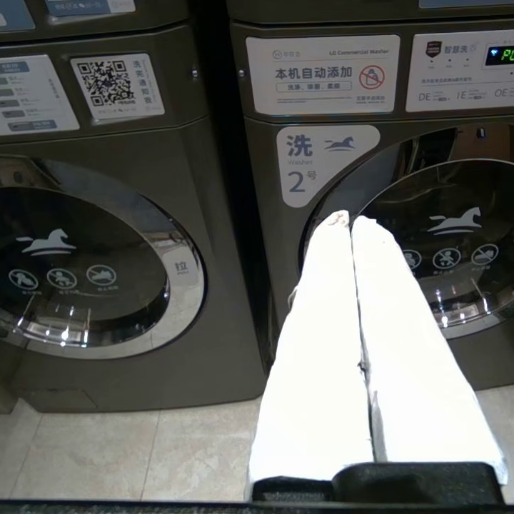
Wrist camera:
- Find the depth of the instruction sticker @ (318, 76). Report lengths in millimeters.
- Roughly 624 millimeters from the viewpoint.
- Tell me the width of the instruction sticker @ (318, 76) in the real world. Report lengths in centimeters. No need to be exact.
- Maybe 10 centimeters.
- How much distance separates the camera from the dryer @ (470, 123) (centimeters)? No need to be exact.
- Maybe 68 centimeters.
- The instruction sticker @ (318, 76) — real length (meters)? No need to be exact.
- I'd guess 0.19 meters.
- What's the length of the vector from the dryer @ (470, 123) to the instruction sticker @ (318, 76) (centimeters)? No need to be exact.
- About 23 centimeters, straight-line.
